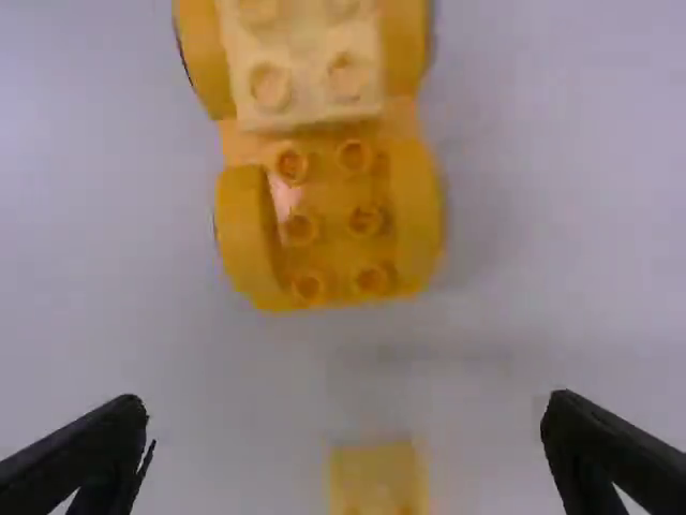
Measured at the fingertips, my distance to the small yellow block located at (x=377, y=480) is 5.8 cm.
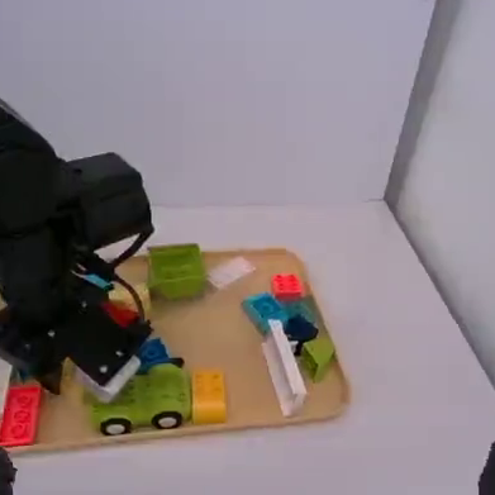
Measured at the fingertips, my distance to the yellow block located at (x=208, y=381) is 41.1 cm.
